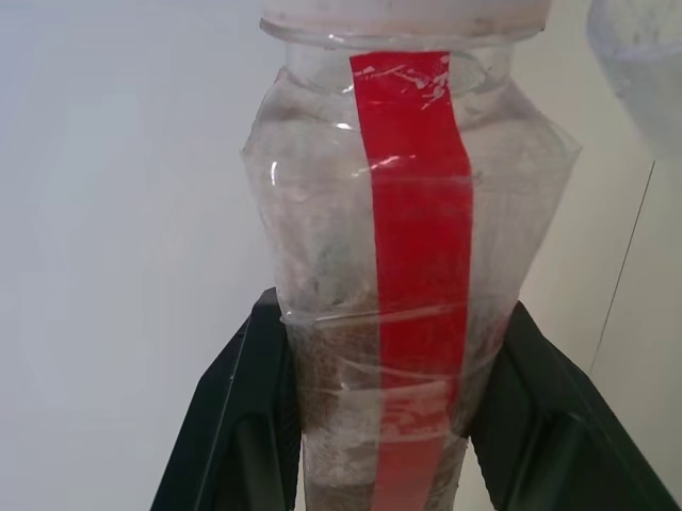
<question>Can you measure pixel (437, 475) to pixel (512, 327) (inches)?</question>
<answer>about 1.2 inches</answer>
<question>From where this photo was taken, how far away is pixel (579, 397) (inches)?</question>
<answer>about 2.4 inches</answer>
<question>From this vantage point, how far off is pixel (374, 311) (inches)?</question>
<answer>about 2.4 inches</answer>
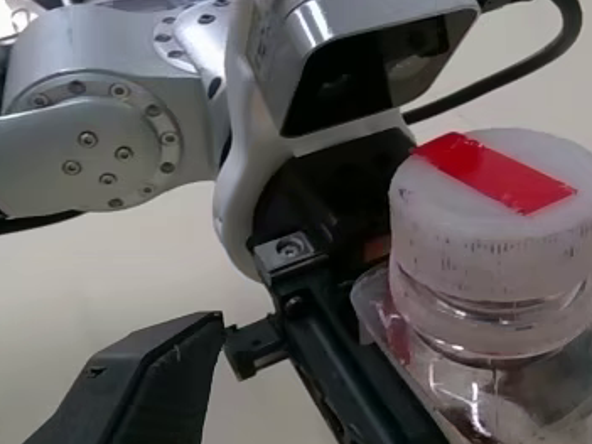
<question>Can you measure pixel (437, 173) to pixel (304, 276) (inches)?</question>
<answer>about 2.1 inches</answer>
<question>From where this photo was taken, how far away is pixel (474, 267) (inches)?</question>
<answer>about 4.1 inches</answer>
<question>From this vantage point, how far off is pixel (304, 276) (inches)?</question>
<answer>about 6.4 inches</answer>
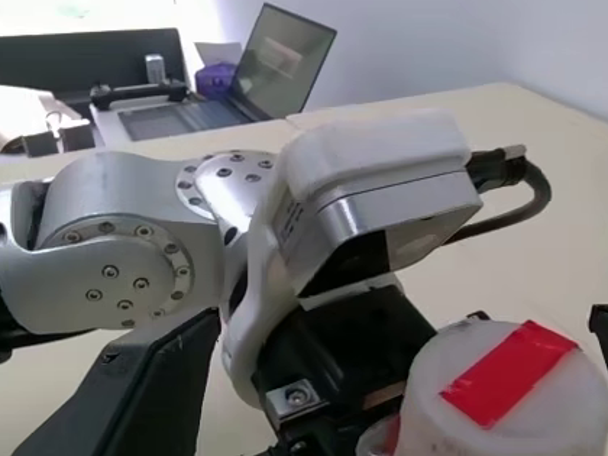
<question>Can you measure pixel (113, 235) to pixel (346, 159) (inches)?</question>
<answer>about 4.2 inches</answer>
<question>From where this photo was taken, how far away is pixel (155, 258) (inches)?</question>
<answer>about 8.1 inches</answer>
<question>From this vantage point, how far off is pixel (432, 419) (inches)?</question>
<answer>about 3.6 inches</answer>
